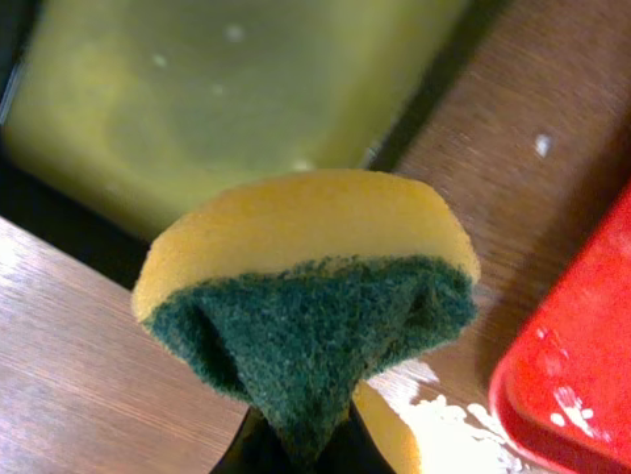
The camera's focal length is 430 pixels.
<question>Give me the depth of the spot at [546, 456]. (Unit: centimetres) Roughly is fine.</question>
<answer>25cm</answer>
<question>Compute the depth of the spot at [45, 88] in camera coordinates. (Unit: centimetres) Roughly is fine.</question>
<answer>21cm</answer>
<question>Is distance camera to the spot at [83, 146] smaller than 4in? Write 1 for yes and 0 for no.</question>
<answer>0</answer>
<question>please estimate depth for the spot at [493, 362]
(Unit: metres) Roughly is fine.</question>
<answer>0.25m</answer>
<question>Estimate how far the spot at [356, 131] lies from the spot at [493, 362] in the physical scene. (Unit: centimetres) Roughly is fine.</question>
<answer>15cm</answer>
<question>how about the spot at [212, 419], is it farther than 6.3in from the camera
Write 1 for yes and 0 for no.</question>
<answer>1</answer>
